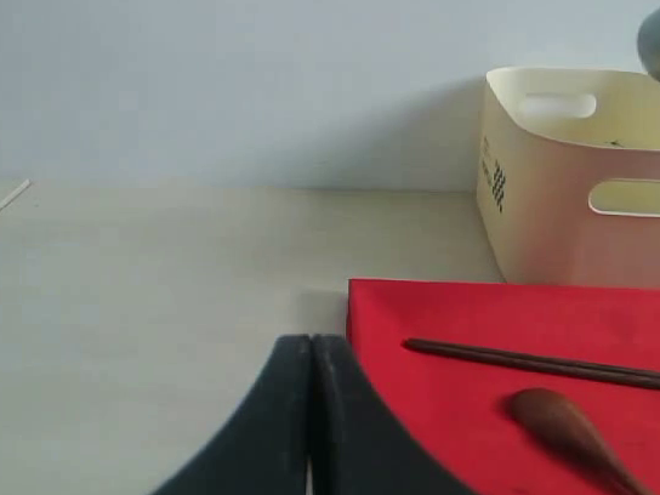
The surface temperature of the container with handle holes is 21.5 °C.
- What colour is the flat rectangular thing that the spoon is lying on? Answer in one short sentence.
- It is bright red.
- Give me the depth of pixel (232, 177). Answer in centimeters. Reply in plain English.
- The camera sees pixel (232, 177) at a depth of 69 centimeters.
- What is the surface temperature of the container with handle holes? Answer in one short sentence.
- Its surface temperature is 21.5 °C.
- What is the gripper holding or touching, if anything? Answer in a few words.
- Nothing that can be seen
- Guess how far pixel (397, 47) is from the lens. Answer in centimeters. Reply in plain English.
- The range from the camera to pixel (397, 47) is 62 centimeters.
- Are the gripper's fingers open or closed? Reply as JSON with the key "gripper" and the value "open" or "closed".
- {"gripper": "closed"}
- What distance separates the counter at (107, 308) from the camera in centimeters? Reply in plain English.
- The picture puts the counter at (107, 308) at a depth of 48 centimeters.
